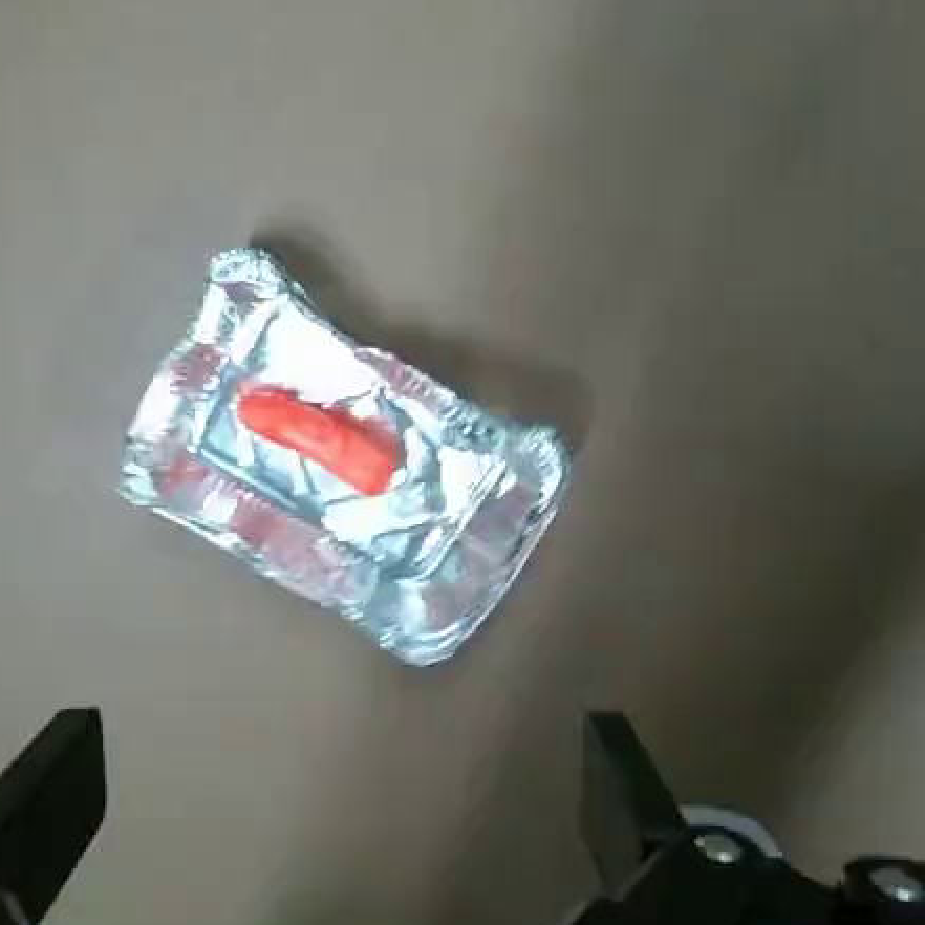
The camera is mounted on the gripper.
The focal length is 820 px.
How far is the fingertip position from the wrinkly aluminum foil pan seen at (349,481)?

0.309m.

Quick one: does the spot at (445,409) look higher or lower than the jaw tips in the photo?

In the photo, the spot at (445,409) appears higher than the jaw tips.

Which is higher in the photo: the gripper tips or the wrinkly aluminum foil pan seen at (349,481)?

The wrinkly aluminum foil pan seen at (349,481) is higher in the photo.

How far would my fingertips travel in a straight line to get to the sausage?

Looks like 0.305m.

